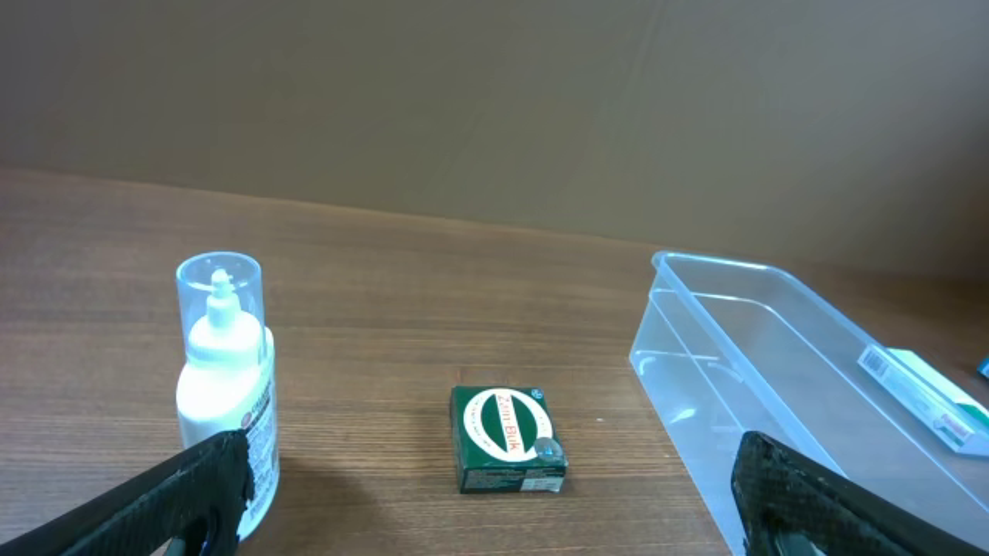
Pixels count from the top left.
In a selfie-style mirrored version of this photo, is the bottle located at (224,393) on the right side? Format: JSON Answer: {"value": "yes"}
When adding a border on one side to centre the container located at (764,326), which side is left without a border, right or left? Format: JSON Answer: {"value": "left"}
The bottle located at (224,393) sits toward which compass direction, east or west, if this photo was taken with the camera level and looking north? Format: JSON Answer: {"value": "west"}
